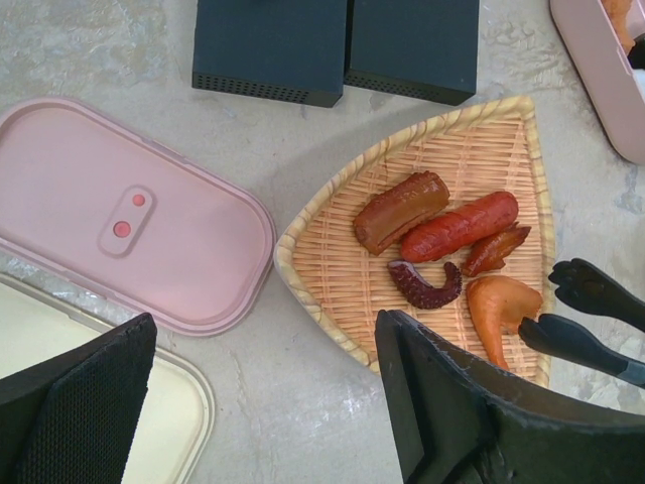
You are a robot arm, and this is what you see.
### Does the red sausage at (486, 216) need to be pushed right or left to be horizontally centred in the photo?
left

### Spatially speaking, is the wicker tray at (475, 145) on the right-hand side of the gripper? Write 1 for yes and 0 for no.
1

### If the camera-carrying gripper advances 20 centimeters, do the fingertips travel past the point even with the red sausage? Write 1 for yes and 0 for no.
1

